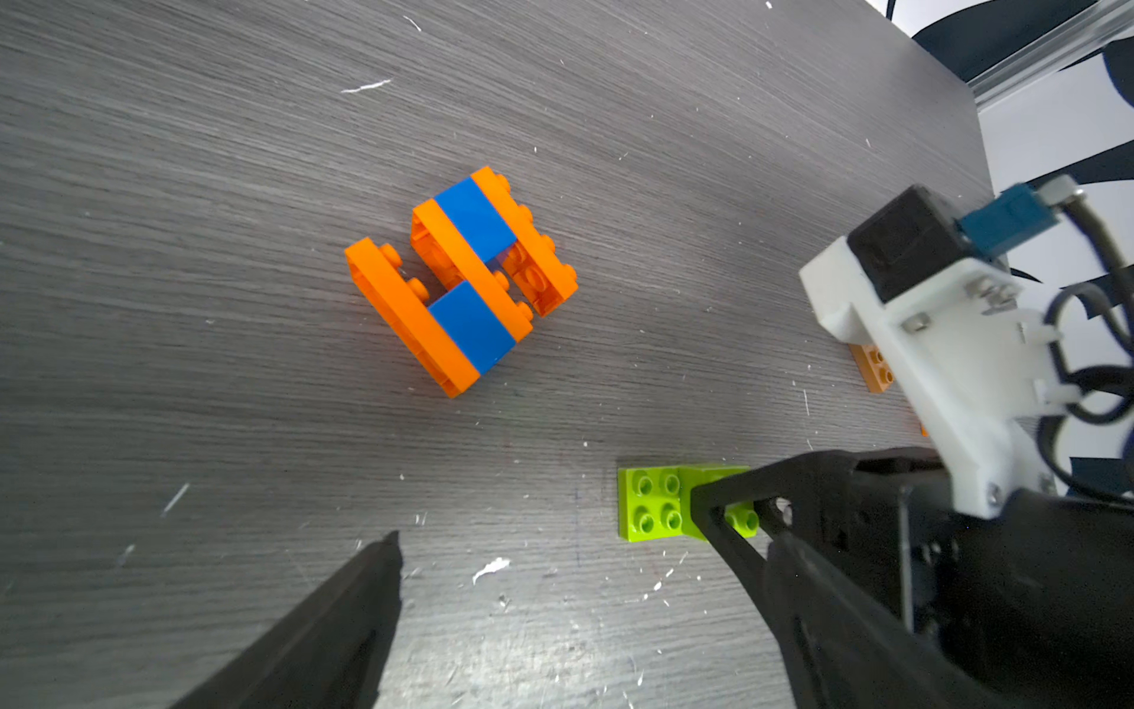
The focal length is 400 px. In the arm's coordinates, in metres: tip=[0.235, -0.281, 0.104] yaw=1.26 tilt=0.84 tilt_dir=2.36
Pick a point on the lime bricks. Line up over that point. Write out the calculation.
Lime bricks: pixel (649, 511)
Where the gripper would land: (482, 515)
Gap right in the picture ≈ 0.080 m
Gap up in the picture ≈ -0.002 m
Picture right, in the arm's axes = (cos(yaw), sin(yaw)) = (cos(1.26), sin(1.26)) = (0.306, 0.952)
Picture up, in the arm's axes = (-sin(yaw), cos(yaw)) = (-0.952, 0.306)
Move = gap right · picture right + gap up · picture up = 0.080 · (0.306, 0.952) + (-0.002) · (-0.952, 0.306) = (0.026, 0.076) m
Target = tip + move = (0.235, -0.281) + (0.026, 0.076) = (0.261, -0.205) m
Distance to move = √(0.026² + 0.076²) = 0.080 m
Lined up to begin with (within 0.02 m)? 0.080 ≥ 0.02, so no
